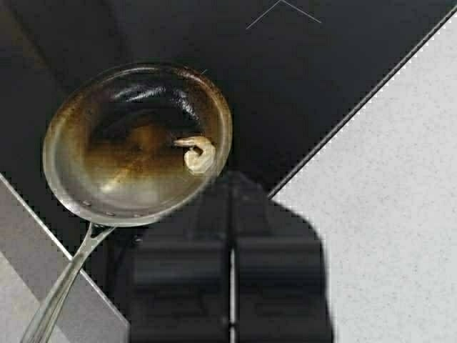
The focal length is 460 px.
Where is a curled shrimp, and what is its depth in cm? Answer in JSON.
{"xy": [198, 163], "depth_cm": 50.0}
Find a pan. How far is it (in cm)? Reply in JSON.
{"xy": [137, 142], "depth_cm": 52.3}
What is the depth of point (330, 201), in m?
0.480
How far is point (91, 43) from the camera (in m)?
0.604
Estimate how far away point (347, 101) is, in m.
0.533
